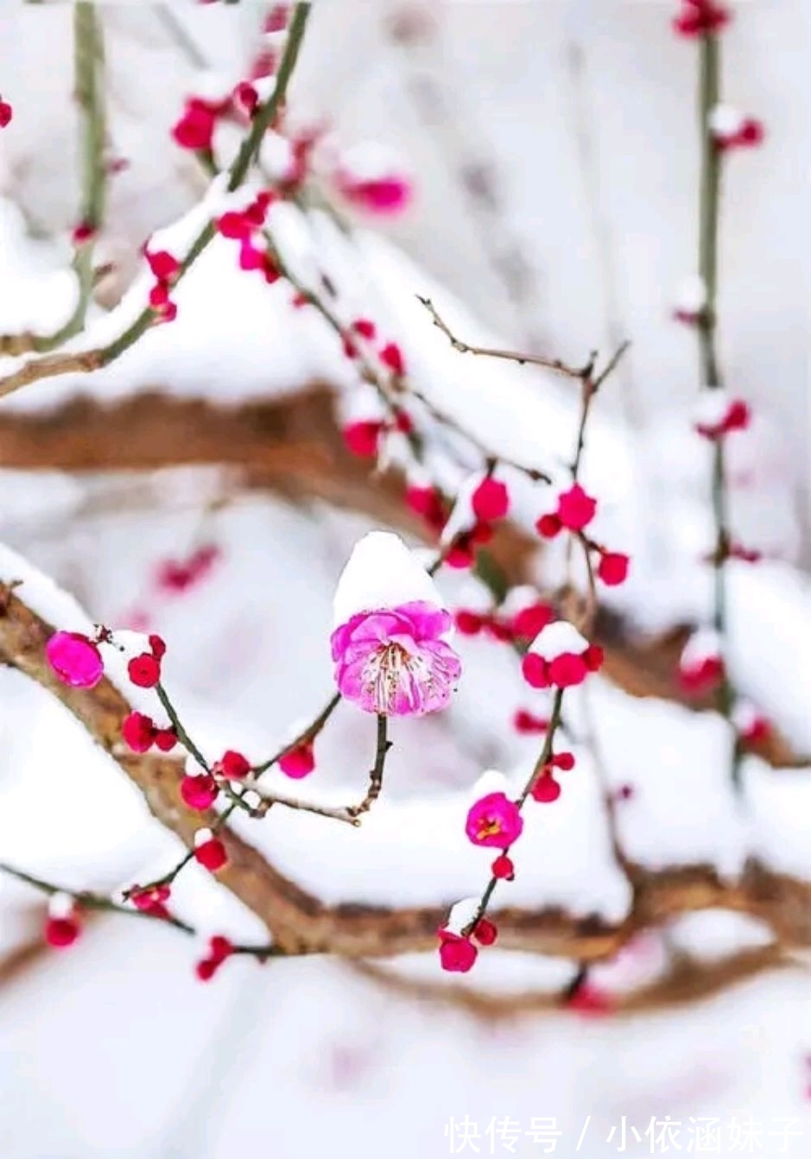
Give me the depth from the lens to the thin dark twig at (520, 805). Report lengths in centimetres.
36.6 centimetres

